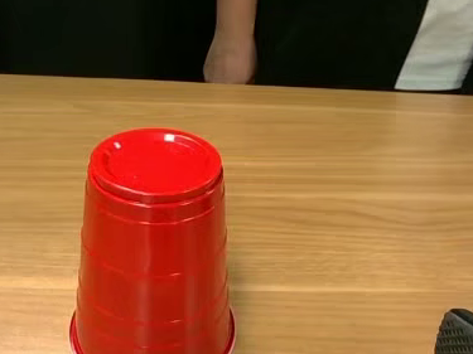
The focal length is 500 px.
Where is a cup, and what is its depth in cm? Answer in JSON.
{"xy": [153, 335], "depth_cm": 23.5}
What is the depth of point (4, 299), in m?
0.299
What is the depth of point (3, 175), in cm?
41.4
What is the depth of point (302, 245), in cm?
36.0
